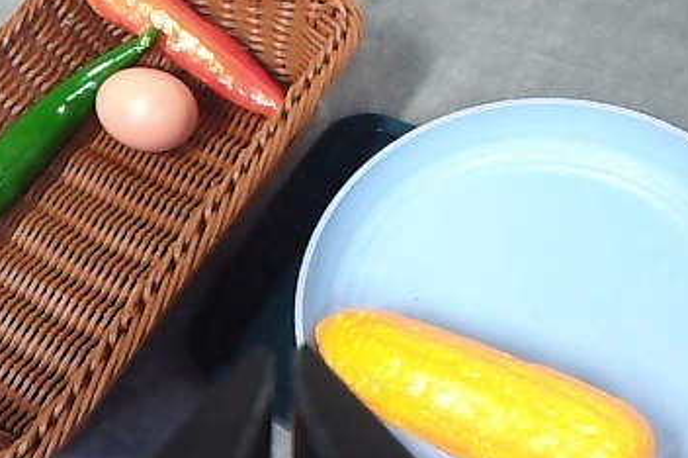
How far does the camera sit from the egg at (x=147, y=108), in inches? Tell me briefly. The egg at (x=147, y=108) sits 18.0 inches from the camera.
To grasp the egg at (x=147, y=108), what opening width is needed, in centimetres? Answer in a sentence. To grasp the egg at (x=147, y=108), the gripper must open about 5.3 centimetres.
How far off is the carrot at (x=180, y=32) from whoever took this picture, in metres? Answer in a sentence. The range from the camera to the carrot at (x=180, y=32) is 0.481 metres.
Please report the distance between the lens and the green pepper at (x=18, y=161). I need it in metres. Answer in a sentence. Along the camera's viewing axis, the green pepper at (x=18, y=161) is 0.470 metres out.
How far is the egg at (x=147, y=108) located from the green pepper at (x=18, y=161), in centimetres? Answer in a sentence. The real-world distance between the egg at (x=147, y=108) and the green pepper at (x=18, y=161) is approximately 7.6 centimetres.
